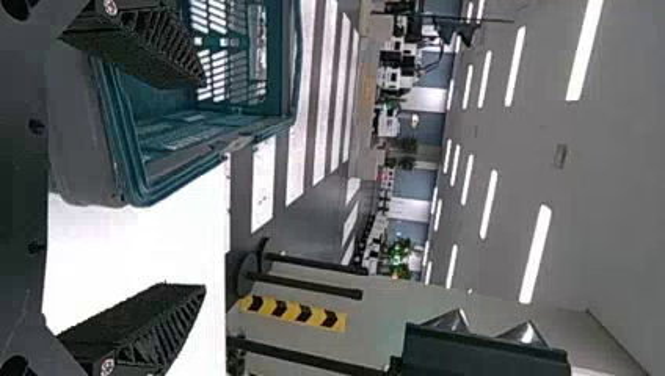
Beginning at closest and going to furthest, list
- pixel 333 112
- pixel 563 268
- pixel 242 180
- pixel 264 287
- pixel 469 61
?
pixel 242 180
pixel 264 287
pixel 563 268
pixel 333 112
pixel 469 61

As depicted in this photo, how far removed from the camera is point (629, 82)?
2.64m

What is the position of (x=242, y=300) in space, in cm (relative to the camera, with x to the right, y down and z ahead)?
(-68.4, 86.3, 256.9)

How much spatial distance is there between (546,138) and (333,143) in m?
2.73

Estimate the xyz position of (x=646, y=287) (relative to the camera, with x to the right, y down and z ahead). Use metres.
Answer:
(2.045, 0.660, 2.197)

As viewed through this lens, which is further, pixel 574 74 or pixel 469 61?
pixel 469 61

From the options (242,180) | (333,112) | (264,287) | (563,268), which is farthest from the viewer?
(333,112)

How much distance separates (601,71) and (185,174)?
12.838 feet

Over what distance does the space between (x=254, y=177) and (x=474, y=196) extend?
6191 mm

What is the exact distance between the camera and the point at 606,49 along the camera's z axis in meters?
3.01

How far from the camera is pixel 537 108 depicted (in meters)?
4.47

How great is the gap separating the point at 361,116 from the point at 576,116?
407.6 cm

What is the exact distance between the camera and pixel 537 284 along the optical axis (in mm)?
3772

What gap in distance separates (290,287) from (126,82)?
88.06 inches

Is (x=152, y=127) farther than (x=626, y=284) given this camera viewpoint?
No

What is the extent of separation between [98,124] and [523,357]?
6.046 feet

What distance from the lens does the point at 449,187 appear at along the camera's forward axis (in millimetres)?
11047

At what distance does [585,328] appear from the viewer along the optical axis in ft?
8.31

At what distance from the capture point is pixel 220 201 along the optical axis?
23.35 inches

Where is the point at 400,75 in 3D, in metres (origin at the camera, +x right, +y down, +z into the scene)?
(1.859, -3.027, 9.286)

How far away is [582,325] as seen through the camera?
101.41 inches

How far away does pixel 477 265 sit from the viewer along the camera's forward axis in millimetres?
6422

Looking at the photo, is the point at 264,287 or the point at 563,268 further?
the point at 563,268
